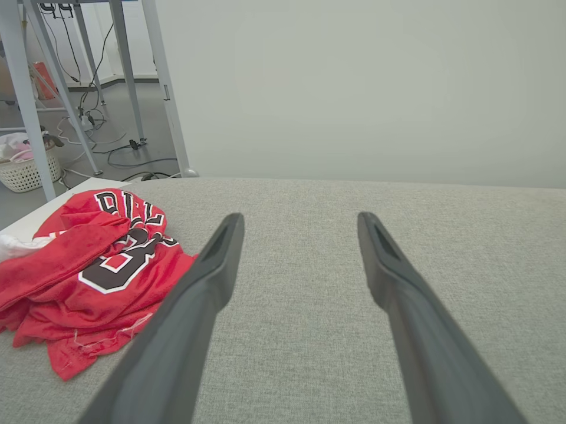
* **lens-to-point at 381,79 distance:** 562 mm
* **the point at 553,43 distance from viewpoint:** 477 mm
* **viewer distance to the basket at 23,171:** 1104 mm
